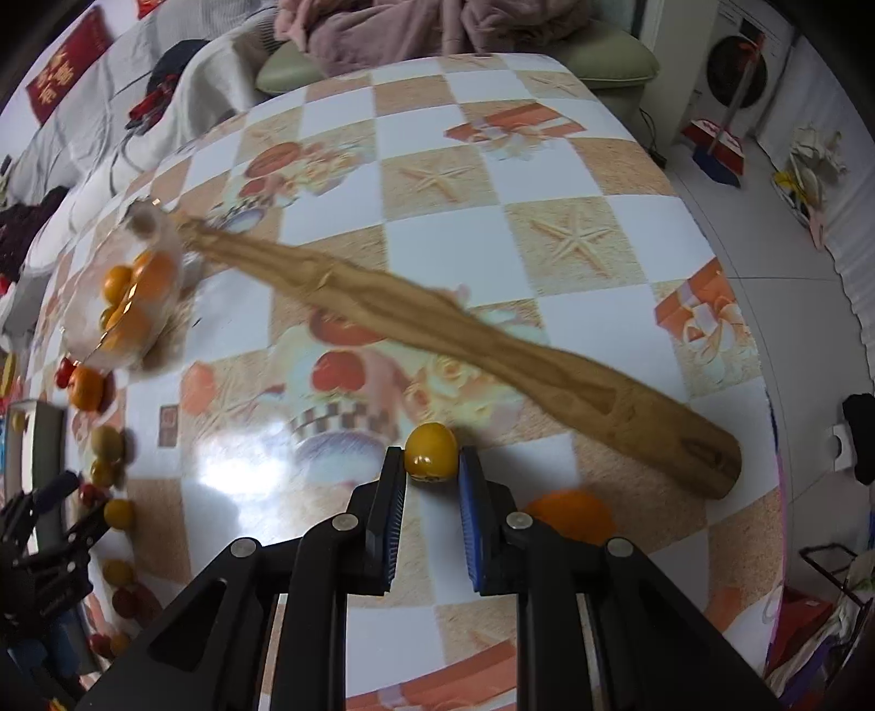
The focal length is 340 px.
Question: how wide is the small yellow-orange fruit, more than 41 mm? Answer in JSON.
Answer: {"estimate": false}

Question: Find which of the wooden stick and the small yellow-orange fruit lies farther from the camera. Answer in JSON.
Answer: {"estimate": "wooden stick"}

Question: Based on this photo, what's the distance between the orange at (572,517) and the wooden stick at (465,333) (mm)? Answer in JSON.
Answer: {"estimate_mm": 82}

